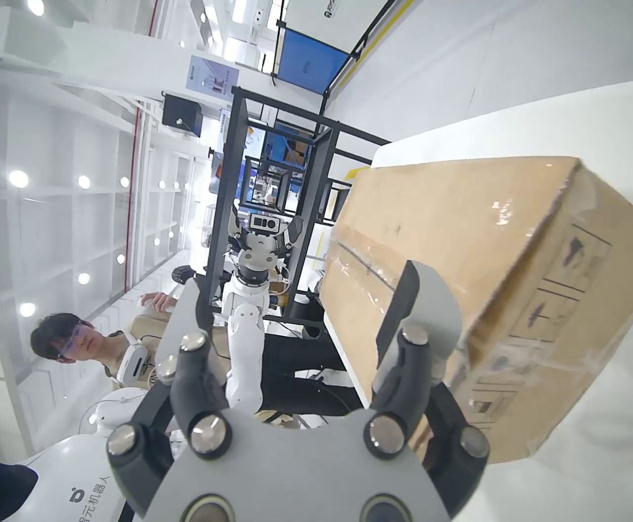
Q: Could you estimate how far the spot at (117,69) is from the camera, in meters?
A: Its depth is about 2.634 m.
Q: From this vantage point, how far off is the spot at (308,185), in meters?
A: 1.058 m, roughly.
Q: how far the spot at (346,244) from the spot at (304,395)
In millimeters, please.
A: That's roughly 858 mm.
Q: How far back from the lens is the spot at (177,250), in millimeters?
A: I'd estimate 5676 mm.
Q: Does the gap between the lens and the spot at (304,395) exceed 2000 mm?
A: Nope
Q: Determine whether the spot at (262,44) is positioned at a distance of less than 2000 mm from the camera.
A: Nope
